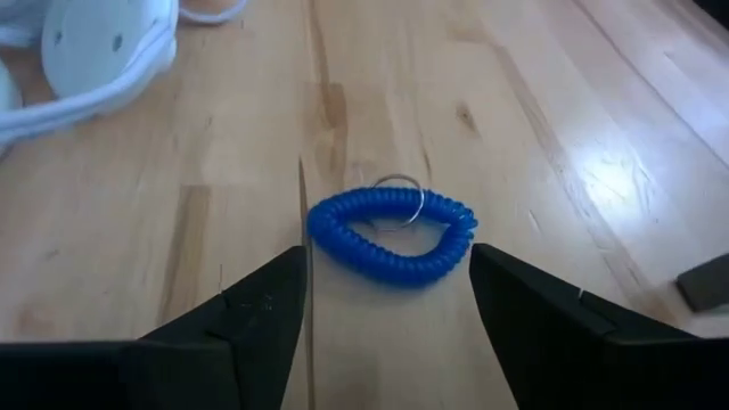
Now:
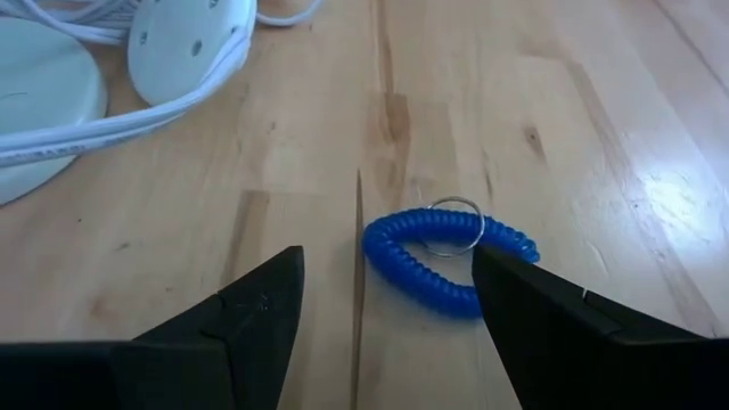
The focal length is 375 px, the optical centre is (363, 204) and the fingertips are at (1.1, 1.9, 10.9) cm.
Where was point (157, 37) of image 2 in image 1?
[73, 35]
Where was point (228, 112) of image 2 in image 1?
[161, 110]
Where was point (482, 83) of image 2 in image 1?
[415, 69]
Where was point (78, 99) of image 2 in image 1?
out of view
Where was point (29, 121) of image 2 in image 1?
out of view
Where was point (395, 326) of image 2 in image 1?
[344, 299]
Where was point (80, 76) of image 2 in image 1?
out of view
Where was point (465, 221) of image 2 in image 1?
[406, 197]
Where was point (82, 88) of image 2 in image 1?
out of view
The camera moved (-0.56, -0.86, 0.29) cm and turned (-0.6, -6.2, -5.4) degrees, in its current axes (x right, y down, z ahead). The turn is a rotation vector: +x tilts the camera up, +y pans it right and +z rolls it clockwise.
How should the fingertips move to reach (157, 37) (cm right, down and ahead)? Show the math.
Match in image 1: (73, 35)
Lens distortion: small
With the camera's turn undone = (73, 35) rotated by (0.6, 6.2, 5.4) degrees = (147, 19)
Shift in y = 19 - 37 = -18 px
Pixels from centre = 19 - 204 = -185 px
Depth = (focal length · move down - pixels from centre · move ahead) / shift = (375 · (-0.86) - (-185) · 0.29) / (-18) = (-322.5 - (-53.65)) / (-18) = -268.85 / (-18) = 14.9 cm
Right of the camera ≈ -8.3 cm
Down from the camera ≈ -6.8 cm
From the fingertips = (right, down, depth) - fingertips = (-8.3, -6.8, 14.9) - (1.1, 1.9, 10.9) = (-9.4, -8.7, 4.0) cm
Between the fingers? no
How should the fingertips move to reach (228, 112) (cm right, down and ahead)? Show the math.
Match in image 1: (161, 110)
Lens distortion: small
With the camera's turn undone = (161, 110) rotated by (0.6, 6.2, 5.4) degrees = (219, 95)
Shift in y = 95 - 112 = -17 px
Pixels from centre = 95 - 204 = -109 px
Depth = (focal length · move down - pixels from centre · move ahead) / shift = (375 · (-0.86) - (-109) · 0.29) / (-17) = (-322.5 - (-31.61)) / (-17) = -290.89 / (-17) = 17.1 cm
Right of the camera = (x - centre x) · depth / focal length = (228 - 363) · 17.1 / 375 = -6.2 cm
Down from the camera = (y - centre y) · depth / focal length = (112 - 204) · 17.1 / 375 = -4.2 cm
From the fingertips = (right, down, depth) - fingertips = (-6.2, -4.2, 17.1) - (1.1, 1.9, 10.9) = (-7.3, -6.1, 6.2) cm
Between the fingers? no
